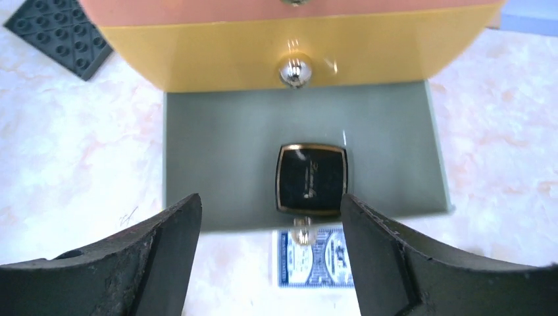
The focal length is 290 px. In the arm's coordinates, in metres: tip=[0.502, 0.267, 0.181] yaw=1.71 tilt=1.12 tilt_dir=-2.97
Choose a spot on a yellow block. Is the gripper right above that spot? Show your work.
Yellow block: pixel (386, 47)
Where the gripper would land: (281, 213)
Error right in the image: about 0.070 m
Error up in the image: about 0.093 m
Image right, in the arm's axes = (cos(yaw), sin(yaw)) = (cos(1.71), sin(1.71)) = (-0.139, 0.990)
Image up, in the arm's axes = (-sin(yaw), cos(yaw)) = (-0.990, -0.139)
Move = error right * image right + error up * image up = 0.070 * (-0.139, 0.990) + 0.093 * (-0.990, -0.139) = (-0.102, 0.056) m
New position = tip + move = (0.502, 0.267) + (-0.102, 0.056) = (0.400, 0.323) m
Length of the move = sqrt((-0.102)^2 + 0.056^2) = 0.116 m
Lined up (within 0.02 m)? 0.116 >= 0.02, so no
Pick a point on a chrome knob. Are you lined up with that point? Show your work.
Chrome knob: pixel (295, 70)
Where the gripper would land: (281, 213)
Error right in the image: about 0.013 m
Error up in the image: about 0.080 m
Image right, in the arm's axes = (cos(yaw), sin(yaw)) = (cos(1.71), sin(1.71)) = (-0.139, 0.990)
Image up, in the arm's axes = (-sin(yaw), cos(yaw)) = (-0.990, -0.139)
Move = error right * image right + error up * image up = 0.013 * (-0.139, 0.990) + 0.080 * (-0.990, -0.139) = (-0.081, 0.002) m
New position = tip + move = (0.502, 0.267) + (-0.081, 0.002) = (0.421, 0.269) m
Length of the move = sqrt((-0.081)^2 + 0.002^2) = 0.081 m
Lined up (within 0.02 m)? 0.081 >= 0.02, so no
